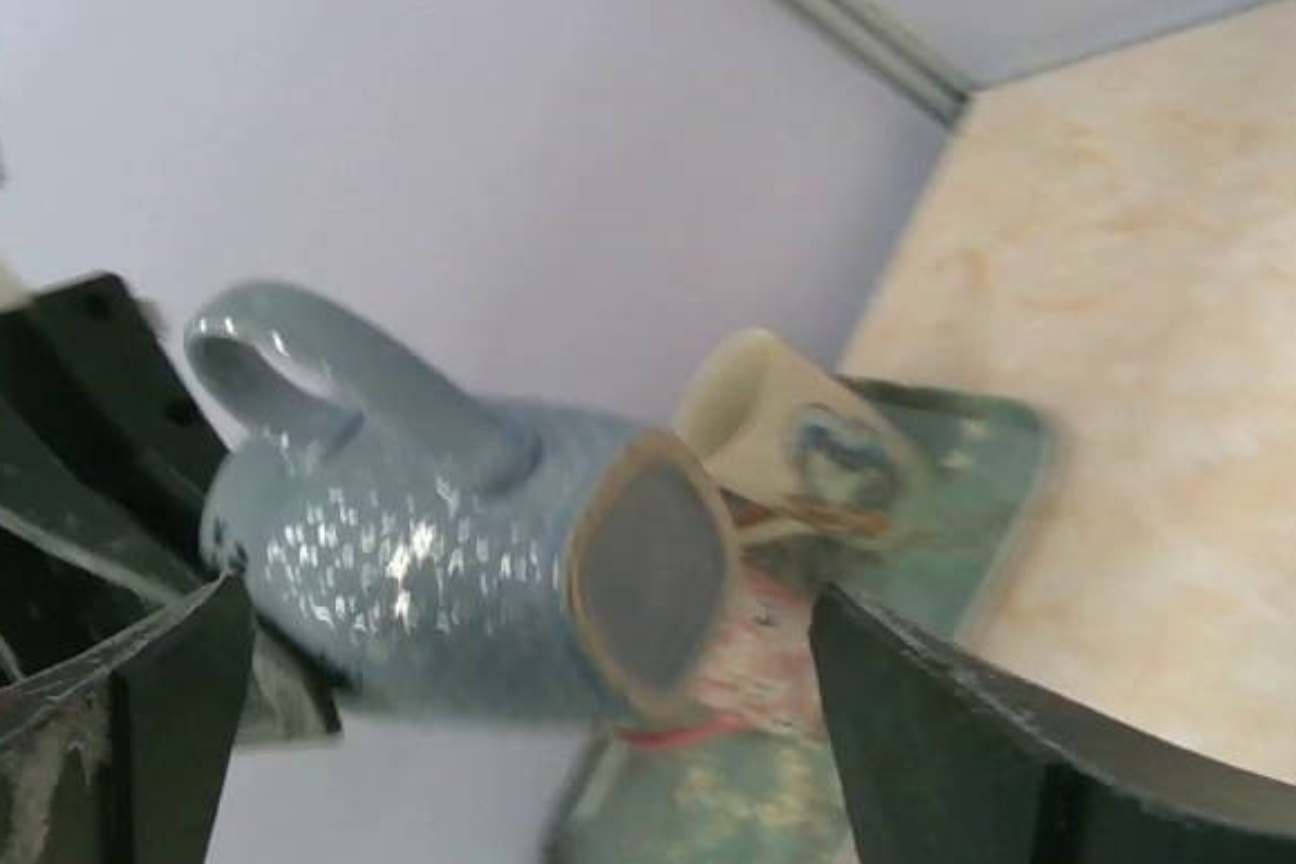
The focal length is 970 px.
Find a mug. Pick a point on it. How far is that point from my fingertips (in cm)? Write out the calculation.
Where the fingertips would meet: at (534, 603), depth: about 14.9 cm
Mug: at (477, 542), depth: about 15.0 cm
Forward = object depth - fingertip depth = 15.0 - 14.9 = 0.1 cm
Right of the fingertips: about -0.9 cm
Down from the fingertips: about -0.9 cm
Distance = sqrt(forward^2 + right^2 + down^2) = sqrt(0.1^2 + (-0.9)^2 + (-0.9)^2) = 1.3 cm
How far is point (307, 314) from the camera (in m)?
0.16
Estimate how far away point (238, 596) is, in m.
0.14
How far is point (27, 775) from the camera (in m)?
0.08
